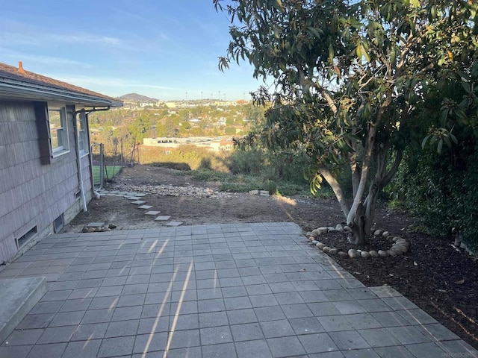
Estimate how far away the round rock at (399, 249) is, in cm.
445.3
